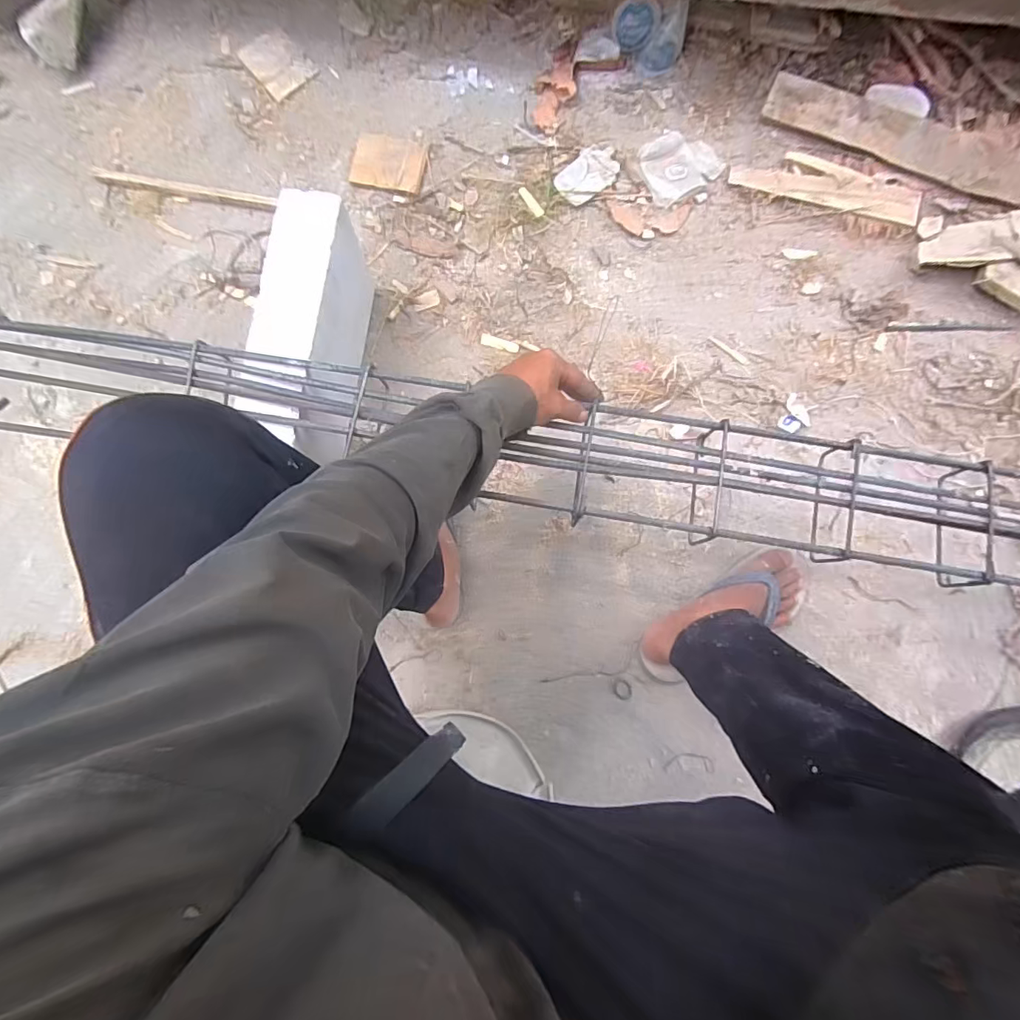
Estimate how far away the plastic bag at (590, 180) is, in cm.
80.9
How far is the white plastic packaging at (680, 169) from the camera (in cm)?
81.3
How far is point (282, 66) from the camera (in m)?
0.843
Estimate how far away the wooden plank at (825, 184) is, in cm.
81.1
